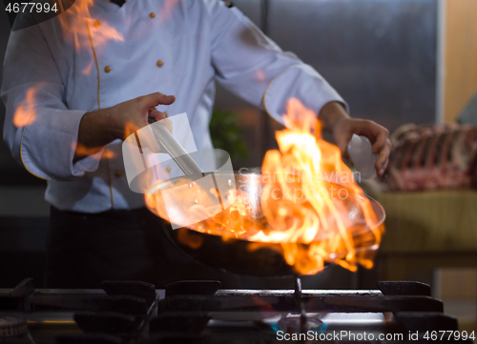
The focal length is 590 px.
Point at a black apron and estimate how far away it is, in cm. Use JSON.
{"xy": [117, 251], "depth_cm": 106.0}
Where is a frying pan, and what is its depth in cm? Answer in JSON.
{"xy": [268, 252], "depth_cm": 74.7}
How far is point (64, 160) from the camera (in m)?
0.886
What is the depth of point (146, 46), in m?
1.035
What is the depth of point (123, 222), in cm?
105.5
